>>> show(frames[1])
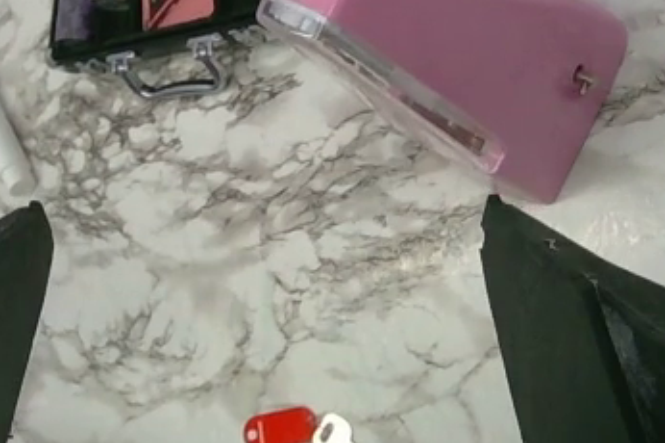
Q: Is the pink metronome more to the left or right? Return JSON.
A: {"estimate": "right"}
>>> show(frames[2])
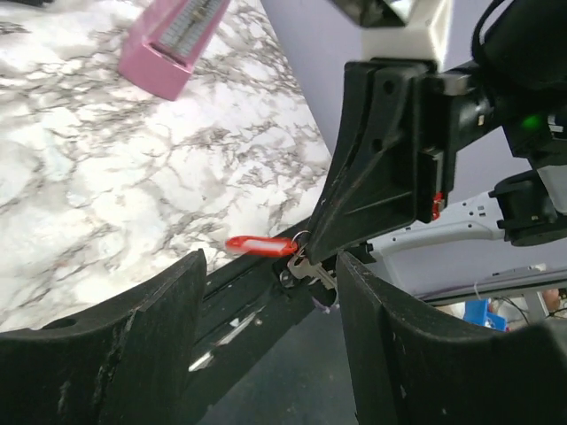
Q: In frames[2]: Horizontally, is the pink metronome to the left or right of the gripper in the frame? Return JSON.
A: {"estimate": "left"}
